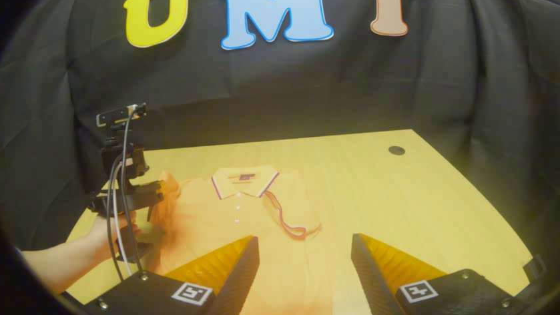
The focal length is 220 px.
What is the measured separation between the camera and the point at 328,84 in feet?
2.104

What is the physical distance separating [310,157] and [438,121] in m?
0.538

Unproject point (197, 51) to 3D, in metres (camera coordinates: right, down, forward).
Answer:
(-0.291, -0.396, 0.594)

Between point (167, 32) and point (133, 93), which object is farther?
point (133, 93)

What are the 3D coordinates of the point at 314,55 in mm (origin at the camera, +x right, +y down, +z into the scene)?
(100, -363, 593)

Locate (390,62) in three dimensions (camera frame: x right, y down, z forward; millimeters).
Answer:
(366, -365, 583)

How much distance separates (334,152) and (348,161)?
0.065 metres

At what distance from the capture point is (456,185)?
400 mm

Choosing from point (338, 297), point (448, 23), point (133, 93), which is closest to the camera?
point (338, 297)

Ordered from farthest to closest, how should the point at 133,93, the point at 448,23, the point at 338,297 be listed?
the point at 133,93
the point at 448,23
the point at 338,297

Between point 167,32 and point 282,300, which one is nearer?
point 282,300

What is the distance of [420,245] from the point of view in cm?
30.4

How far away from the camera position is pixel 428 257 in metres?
0.274

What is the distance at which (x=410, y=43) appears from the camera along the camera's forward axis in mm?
528

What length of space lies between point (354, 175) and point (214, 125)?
1.645ft

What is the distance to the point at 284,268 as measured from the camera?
323 mm

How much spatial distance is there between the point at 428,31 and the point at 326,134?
0.590 meters

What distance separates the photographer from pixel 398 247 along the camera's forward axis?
0.315 metres

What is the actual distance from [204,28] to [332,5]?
0.423 m

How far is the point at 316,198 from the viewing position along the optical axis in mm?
470

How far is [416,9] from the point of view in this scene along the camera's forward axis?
441 mm

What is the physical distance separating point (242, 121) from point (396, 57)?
594 millimetres
